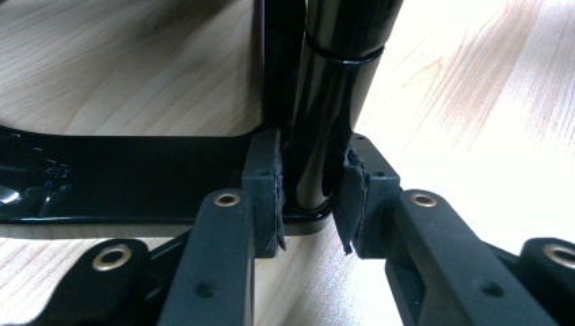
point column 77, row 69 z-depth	0.16 metres
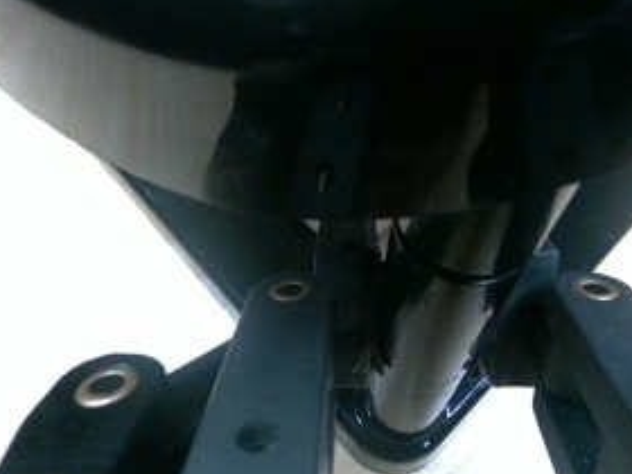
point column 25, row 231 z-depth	0.15 metres
